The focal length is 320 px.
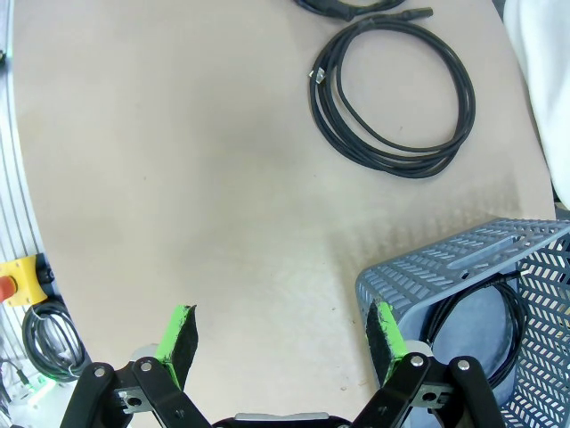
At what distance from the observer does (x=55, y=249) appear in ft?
0.930

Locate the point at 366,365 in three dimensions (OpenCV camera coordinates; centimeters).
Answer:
(8.8, 15.5, 31.6)

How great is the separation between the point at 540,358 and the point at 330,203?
0.328 metres

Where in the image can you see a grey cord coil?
(53, 343)

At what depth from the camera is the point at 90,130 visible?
0.274m

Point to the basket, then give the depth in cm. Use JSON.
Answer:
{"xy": [427, 276], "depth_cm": 22.3}

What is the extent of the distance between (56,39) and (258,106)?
0.257 metres

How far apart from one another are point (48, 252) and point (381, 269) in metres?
0.346

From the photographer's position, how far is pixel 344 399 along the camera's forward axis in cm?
31.9

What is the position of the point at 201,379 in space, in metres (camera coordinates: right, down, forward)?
(-0.089, 0.168, 0.307)

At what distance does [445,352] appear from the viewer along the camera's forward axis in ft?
1.047

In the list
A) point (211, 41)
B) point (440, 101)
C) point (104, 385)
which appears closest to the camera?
point (104, 385)

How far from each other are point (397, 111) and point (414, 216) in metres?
0.105

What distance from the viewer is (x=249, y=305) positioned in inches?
11.87

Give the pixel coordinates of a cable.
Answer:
[393,98]

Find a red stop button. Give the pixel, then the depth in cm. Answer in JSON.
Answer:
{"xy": [13, 285], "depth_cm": 35.9}

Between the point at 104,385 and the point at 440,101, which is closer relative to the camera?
the point at 104,385

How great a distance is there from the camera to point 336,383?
316 millimetres

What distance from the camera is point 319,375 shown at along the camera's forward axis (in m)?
0.314

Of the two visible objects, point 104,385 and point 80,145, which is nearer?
point 104,385

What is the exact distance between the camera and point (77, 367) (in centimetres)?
41.0
